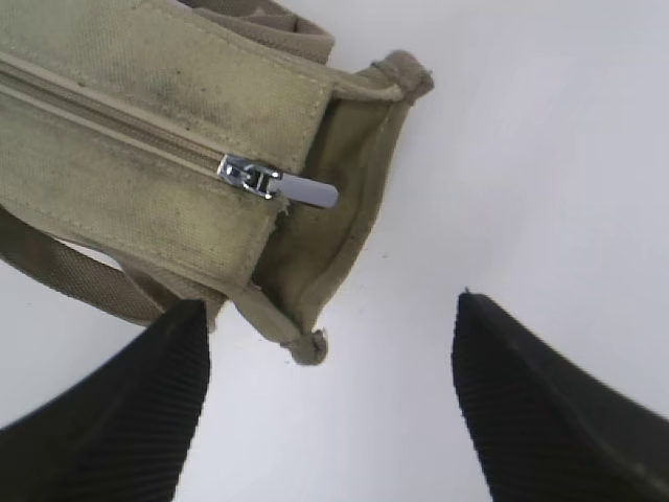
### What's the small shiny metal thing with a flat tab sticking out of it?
It's a zipper slider with its pull tab.

### depth from camera for the spot at pixel (494, 257)
Measure in cm.
34.4 centimetres

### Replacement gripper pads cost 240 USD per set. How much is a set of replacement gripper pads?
240 USD

### Check whether the distance from the camera to the spot at pixel (551, 291) exceeds 40 centimetres. Reply YES or NO.
NO

### Need depth of the spot at pixel (614, 343) from the camera. Measure in cm.
34.1 centimetres

### If I'm looking through this camera, how far away is the slider seen at (250, 175) in cm?
18.0 centimetres

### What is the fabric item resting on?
a plain pale surface

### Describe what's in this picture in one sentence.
A khaki fabric pouch with a metal zipper lies on a pale surface, with two dark gripper fingers at the bottom of the frame.

